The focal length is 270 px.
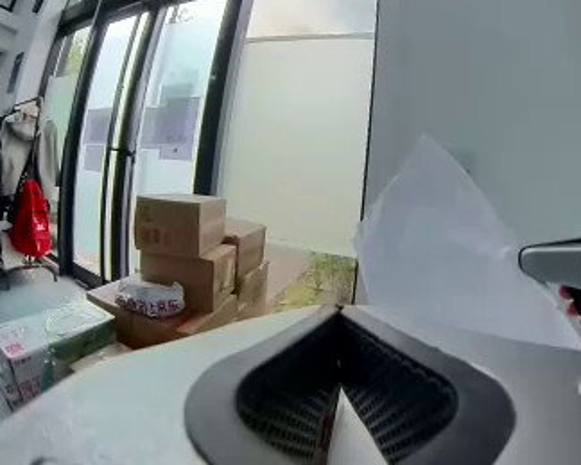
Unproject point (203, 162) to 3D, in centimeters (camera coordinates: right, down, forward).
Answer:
(-51.8, -39.6, 154.0)

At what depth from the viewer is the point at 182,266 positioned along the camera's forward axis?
0.84 m

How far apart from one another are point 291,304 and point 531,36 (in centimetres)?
179.3

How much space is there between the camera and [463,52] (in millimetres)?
802

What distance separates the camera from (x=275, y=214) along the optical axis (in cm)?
150.7

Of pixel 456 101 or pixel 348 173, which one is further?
pixel 348 173

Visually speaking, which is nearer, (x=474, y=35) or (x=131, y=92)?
(x=474, y=35)

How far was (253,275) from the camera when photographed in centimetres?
118.8

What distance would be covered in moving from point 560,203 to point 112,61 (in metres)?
3.12

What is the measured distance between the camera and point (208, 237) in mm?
891

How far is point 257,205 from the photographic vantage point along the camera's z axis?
5.042ft

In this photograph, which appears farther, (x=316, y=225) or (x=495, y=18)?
(x=316, y=225)

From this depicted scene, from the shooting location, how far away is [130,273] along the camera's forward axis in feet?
6.29

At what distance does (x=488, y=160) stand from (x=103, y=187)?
7.923ft

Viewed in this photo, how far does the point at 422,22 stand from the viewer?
2.728 ft

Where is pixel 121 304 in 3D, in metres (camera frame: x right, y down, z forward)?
(-0.501, 0.225, 0.768)

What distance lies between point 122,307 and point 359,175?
1136mm

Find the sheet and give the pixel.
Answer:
(445,254)
